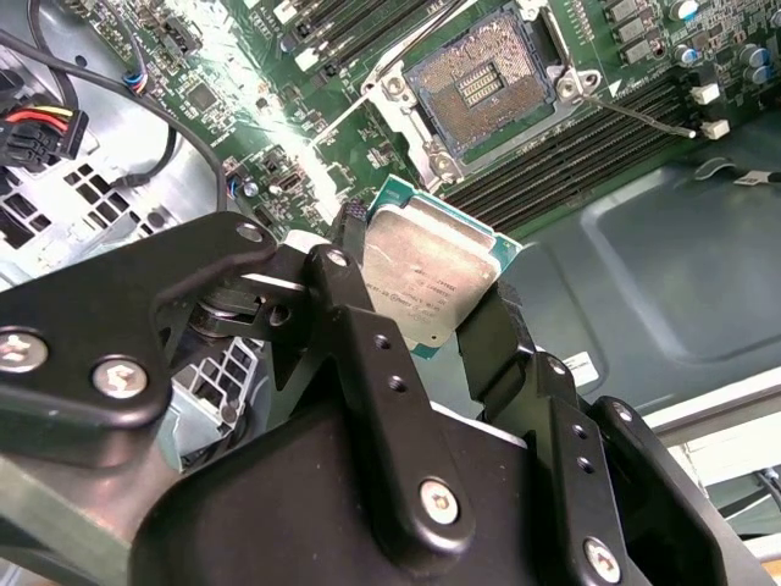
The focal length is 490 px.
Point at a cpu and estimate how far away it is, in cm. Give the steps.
Pixel: (427, 272)
Endpoints: (367, 221), (475, 304)
Size in pixels = √((475 - 367)² + (304 - 221)²) = 136 px
Actual size ≈ 4.3 cm
Distance = focal length × actual size / size in pixels = 490 × 4.3 / 136 = 15.5 cm
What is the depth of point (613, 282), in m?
0.228
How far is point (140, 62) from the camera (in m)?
0.225
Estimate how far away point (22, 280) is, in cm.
21.9
